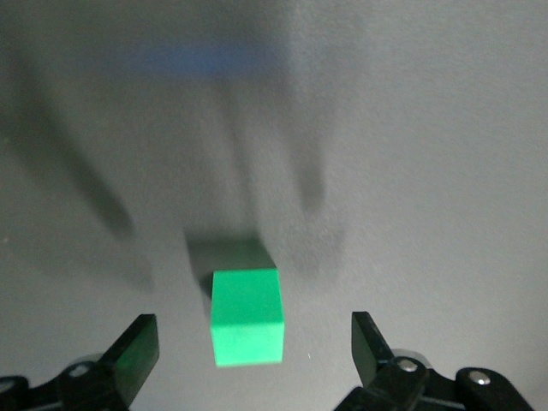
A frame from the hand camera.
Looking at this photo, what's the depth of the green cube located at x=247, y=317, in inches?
6.3
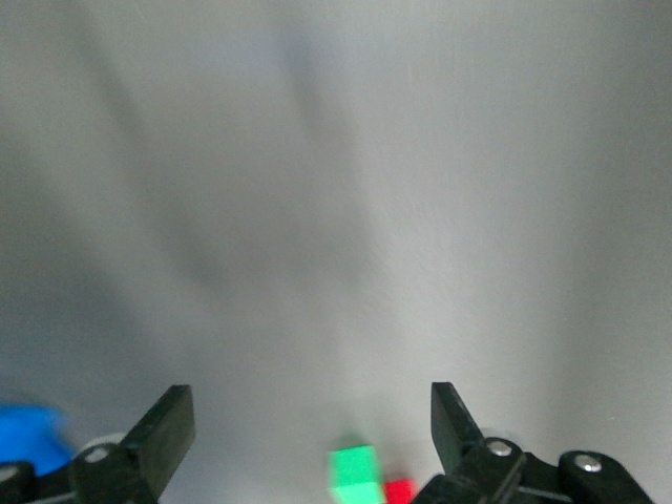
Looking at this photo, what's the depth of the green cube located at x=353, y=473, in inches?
13.6
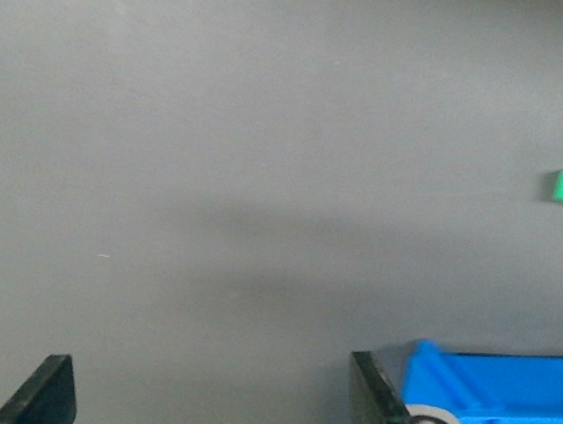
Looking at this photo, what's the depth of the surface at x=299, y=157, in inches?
21.0
